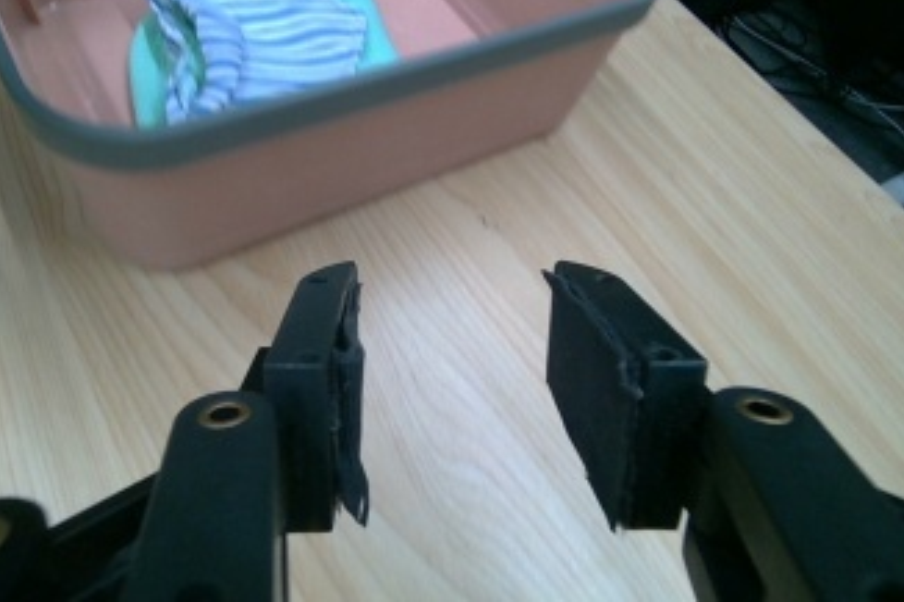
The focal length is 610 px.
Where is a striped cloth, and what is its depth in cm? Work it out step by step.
Location: (264, 37)
Opposite edges: (164, 38), (344, 6)
Size in pixels = √((344 - 164)² + (38 - 6)²) = 183 px
True size ≈ 8.9 cm
Depth = focal length · true size / size in pixels = 610 · 8.9 / 183 = 29.7 cm
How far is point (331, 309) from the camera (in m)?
0.086
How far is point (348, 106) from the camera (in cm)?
20.3
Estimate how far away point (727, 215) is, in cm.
32.4
